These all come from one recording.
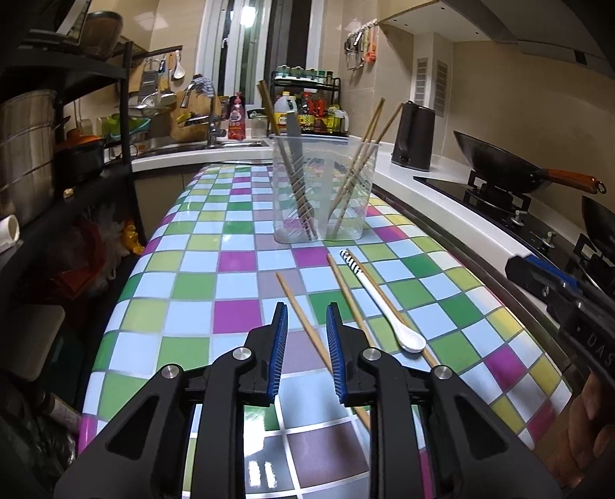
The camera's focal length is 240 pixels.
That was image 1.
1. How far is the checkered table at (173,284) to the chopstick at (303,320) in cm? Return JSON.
{"answer_cm": 15.8}
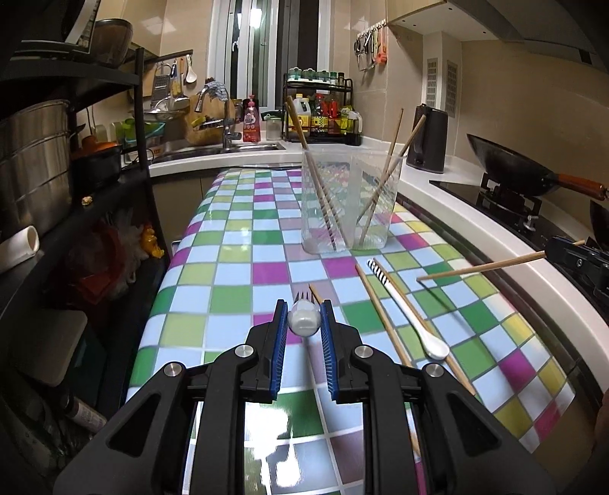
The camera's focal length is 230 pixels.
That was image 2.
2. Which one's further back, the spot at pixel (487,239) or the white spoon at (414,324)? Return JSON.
{"answer": "spot at pixel (487,239)"}
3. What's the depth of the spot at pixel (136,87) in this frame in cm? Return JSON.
{"answer_cm": 51.4}
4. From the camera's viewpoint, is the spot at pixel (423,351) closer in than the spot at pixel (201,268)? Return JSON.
{"answer": true}
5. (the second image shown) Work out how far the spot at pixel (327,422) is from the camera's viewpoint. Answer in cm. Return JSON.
{"answer_cm": 14.9}
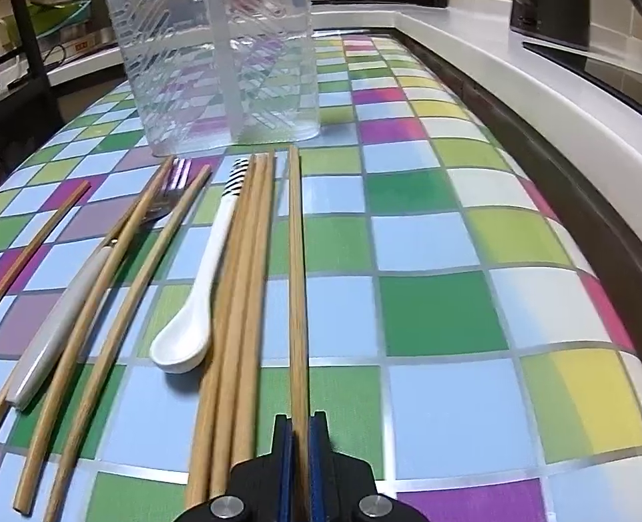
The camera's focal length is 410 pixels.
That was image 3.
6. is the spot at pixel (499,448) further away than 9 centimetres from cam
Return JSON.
{"answer": true}
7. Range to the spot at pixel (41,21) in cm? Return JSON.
{"answer_cm": 92.3}
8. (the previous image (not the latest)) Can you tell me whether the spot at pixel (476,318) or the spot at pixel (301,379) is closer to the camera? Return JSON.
{"answer": "spot at pixel (301,379)"}
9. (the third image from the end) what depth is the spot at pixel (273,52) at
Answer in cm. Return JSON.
{"answer_cm": 110.1}
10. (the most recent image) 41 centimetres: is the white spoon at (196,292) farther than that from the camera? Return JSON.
{"answer": false}
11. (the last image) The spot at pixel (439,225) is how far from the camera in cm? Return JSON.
{"answer_cm": 20.8}
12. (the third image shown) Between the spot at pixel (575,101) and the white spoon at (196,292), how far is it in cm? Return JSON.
{"answer_cm": 28.0}
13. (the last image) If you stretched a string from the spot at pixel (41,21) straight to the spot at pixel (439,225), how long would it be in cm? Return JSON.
{"answer_cm": 142.0}
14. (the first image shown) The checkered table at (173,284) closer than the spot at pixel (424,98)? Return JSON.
{"answer": true}
